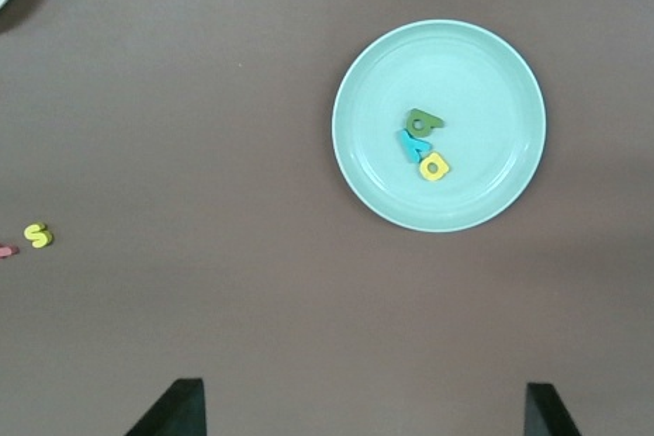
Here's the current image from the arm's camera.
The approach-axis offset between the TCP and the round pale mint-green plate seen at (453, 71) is 36.6 centimetres.
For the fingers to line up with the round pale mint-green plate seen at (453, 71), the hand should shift 5.9 centimetres to the right.
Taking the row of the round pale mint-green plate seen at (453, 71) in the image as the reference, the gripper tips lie below it.
